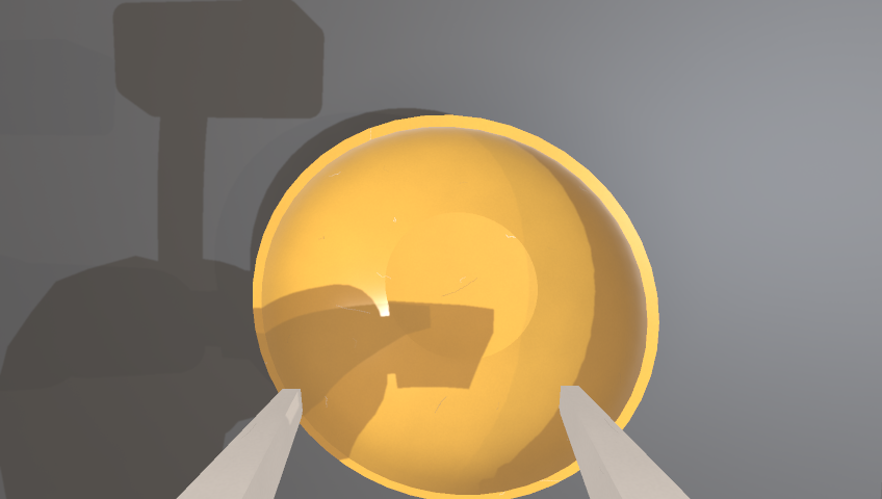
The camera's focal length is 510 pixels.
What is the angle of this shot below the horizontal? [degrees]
73
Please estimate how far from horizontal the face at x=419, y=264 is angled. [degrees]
0
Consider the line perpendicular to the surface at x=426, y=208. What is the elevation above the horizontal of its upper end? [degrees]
62
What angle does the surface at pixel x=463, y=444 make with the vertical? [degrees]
34
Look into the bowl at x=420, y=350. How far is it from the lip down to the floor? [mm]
44
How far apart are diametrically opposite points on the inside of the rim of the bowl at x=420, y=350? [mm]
137
